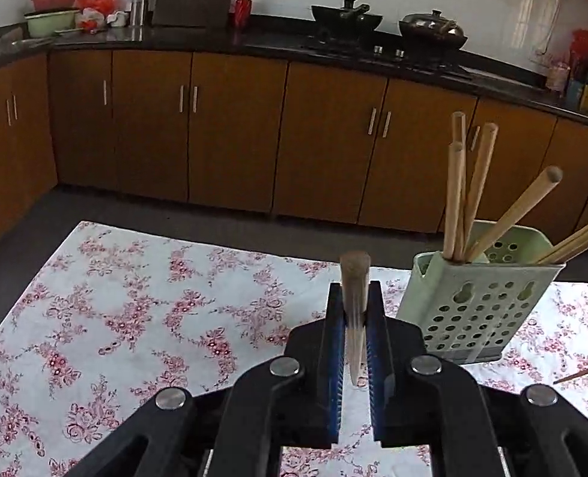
1. Distance, the point at (255, 199) to the chopstick at (355, 291), in meters?
1.48 metres.
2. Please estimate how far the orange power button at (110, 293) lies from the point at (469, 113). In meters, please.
Not in view.
3. Tell me how far into the scene the point at (199, 164) sits, measured from the camera. In meters, please.
1.49 metres.
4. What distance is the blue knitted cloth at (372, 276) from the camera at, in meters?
No blue knitted cloth in this image.
